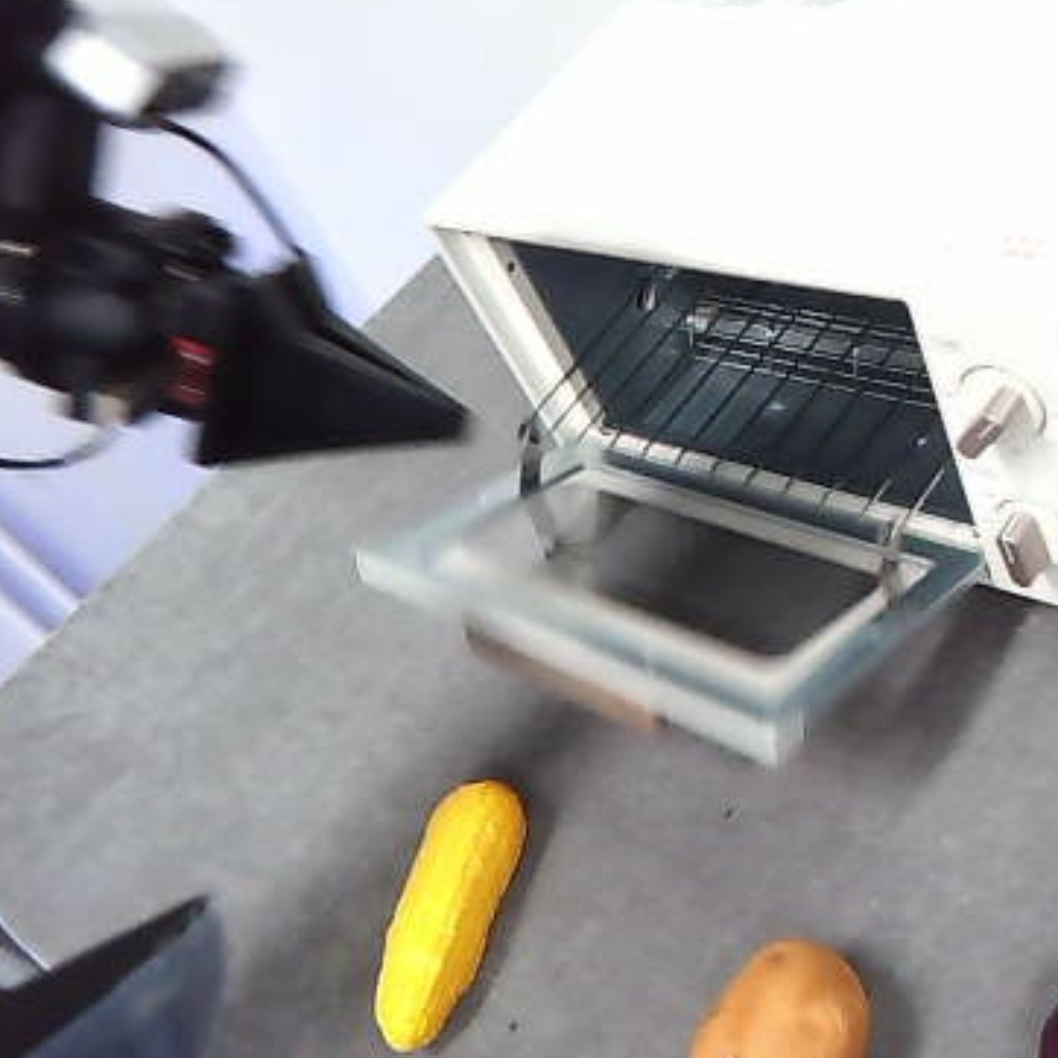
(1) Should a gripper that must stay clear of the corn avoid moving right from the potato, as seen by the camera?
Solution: no
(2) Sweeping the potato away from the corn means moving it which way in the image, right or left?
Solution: right
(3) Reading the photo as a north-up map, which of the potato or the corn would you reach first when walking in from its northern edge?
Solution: the corn
